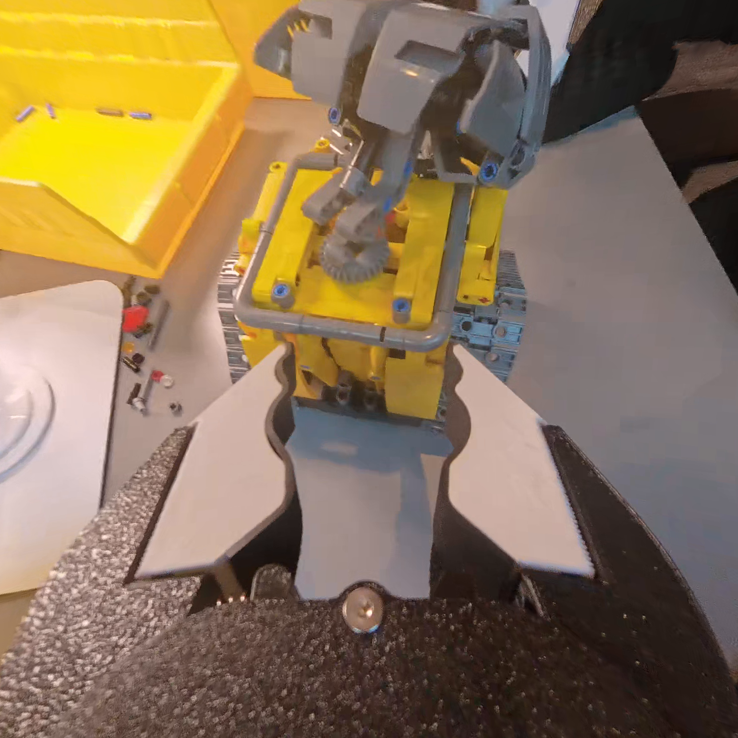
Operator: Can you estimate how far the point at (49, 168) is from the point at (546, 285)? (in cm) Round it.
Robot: My estimate is 48 cm.
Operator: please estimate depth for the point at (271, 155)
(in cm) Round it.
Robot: About 35 cm.
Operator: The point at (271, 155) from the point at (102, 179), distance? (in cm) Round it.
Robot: ~17 cm
